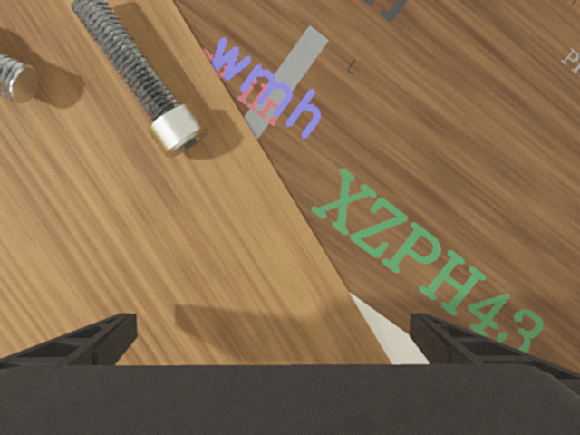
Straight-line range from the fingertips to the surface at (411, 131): 9 cm.
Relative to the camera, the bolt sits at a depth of 13 cm.
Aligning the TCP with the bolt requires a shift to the left.
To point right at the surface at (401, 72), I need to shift 5 cm right and 9 cm up.
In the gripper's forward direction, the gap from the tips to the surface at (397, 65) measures 2 cm.
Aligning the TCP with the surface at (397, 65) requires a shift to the right.
